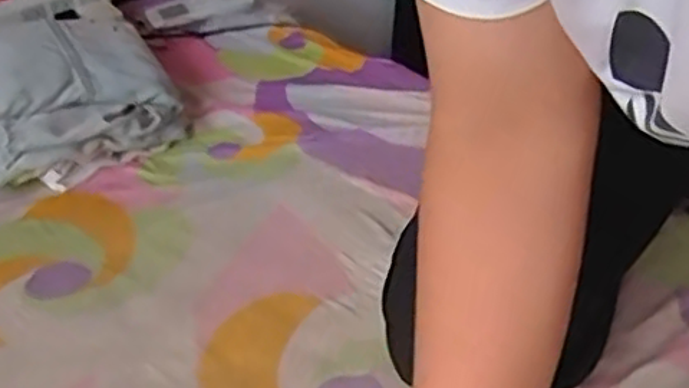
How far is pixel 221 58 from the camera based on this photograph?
1141 mm

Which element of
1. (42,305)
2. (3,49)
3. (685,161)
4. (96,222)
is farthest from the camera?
(3,49)

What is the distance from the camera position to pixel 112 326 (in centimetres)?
71.7

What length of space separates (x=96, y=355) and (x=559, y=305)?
0.427 m

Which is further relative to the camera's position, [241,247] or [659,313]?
[241,247]

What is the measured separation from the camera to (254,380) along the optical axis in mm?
673

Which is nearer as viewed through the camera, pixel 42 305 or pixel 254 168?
pixel 42 305

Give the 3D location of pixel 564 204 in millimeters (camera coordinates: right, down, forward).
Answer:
(111, 5, 409)

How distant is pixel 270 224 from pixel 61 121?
0.790ft

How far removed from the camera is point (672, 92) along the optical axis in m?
0.321

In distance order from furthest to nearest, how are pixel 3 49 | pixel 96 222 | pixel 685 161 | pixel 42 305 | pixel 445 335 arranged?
pixel 3 49
pixel 96 222
pixel 42 305
pixel 685 161
pixel 445 335

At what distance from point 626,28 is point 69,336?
55.0cm

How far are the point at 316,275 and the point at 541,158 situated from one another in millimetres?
398

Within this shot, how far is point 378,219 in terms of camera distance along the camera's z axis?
2.696 ft

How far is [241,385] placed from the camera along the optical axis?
665mm

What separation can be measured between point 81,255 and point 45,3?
41.2 cm

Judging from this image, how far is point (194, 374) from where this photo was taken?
0.677 meters

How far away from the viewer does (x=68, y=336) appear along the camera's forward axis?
706mm

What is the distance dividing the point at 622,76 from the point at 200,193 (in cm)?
59.2

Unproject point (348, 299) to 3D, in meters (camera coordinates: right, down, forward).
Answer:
(0.003, 0.096, 0.745)

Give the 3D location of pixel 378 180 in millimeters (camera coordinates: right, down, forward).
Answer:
(37, -15, 897)

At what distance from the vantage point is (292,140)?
939mm

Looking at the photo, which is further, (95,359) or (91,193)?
(91,193)
